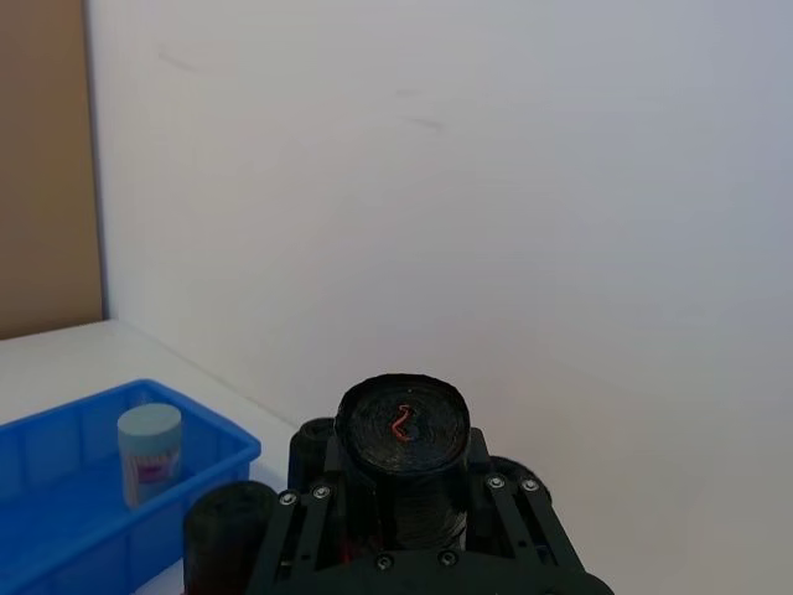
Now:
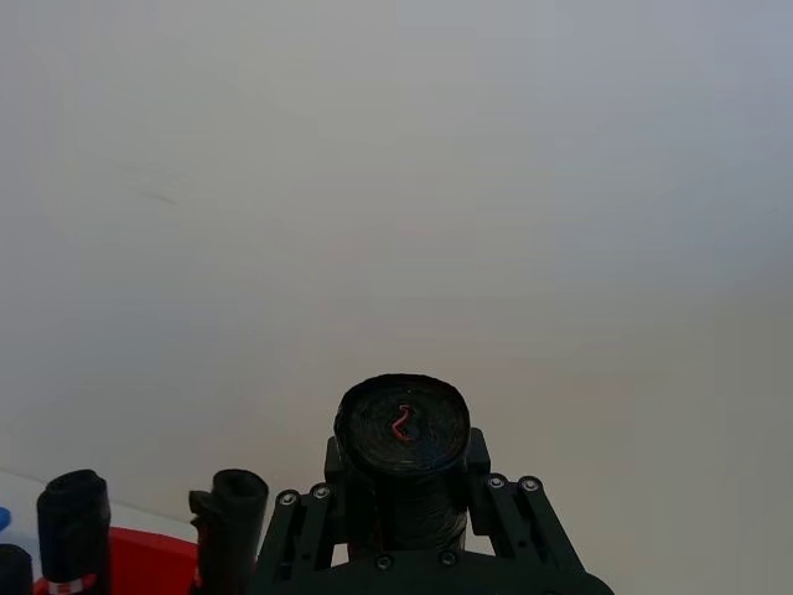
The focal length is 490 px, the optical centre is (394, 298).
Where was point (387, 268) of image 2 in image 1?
[748, 217]
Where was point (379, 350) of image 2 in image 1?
[712, 336]
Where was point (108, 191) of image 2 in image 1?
[380, 124]
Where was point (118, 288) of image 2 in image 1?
[377, 232]
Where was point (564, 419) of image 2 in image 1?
out of view
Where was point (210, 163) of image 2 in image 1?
[499, 81]
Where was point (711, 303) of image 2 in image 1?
out of view
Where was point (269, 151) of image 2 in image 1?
[582, 58]
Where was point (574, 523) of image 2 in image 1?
out of view
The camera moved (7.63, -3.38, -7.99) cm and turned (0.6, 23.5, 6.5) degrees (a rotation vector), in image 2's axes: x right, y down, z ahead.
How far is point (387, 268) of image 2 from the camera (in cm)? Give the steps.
Same point in image 1: (748, 217)
Lens distortion: small
Without the rotation = (748, 217) rotated by (-0.6, -23.5, -6.5) degrees = (493, 213)
Disparity in x = 493 - 387 = 106 px
Pixels from centre = 493 - 394 = 99 px
Depth = (focal length * move right - pixels from centre * move ahead) / disparity = (490 * 7.63 - 99 * (-7.99)) / 106 = (3738.7 - (-791.01)) / 106 = 4529.71 / 106 = 42.7 cm
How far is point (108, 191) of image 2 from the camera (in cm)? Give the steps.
Same point in image 1: (380, 124)
Lens distortion: small
Without the rotation = (380, 124) rotated by (-0.6, -23.5, -6.5) degrees = (142, 126)
Disparity in y = 126 - 191 = -65 px
Pixels from centre = 126 - 298 = -172 px
Depth = (focal length * move down - pixels from centre * move ahead) / disparity = (490 * (-3.38) - (-172) * (-7.99)) / (-65) = (-1656.2 - 1374.28) / (-65) = -3030.48 / (-65) = 46.6 cm
